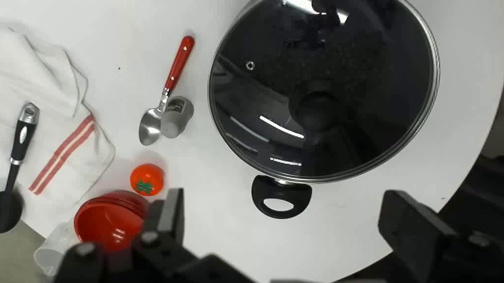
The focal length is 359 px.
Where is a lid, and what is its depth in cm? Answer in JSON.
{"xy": [355, 67], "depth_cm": 47.1}
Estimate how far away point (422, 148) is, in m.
0.545
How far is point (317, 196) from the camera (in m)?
0.629
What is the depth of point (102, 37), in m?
0.531
